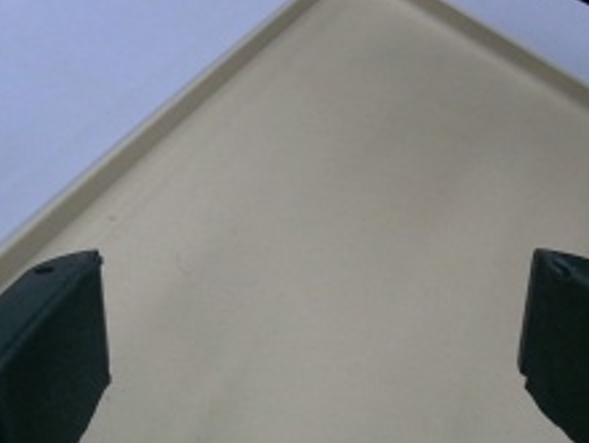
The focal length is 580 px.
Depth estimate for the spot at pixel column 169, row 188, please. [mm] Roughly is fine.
Looks like 231 millimeters.
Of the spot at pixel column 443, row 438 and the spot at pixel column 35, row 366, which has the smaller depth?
Going with the spot at pixel column 35, row 366.
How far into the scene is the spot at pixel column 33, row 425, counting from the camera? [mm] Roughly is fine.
Roughly 69 millimeters.
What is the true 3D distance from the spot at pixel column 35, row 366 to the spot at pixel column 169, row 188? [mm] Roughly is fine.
Around 165 millimeters, point to point.
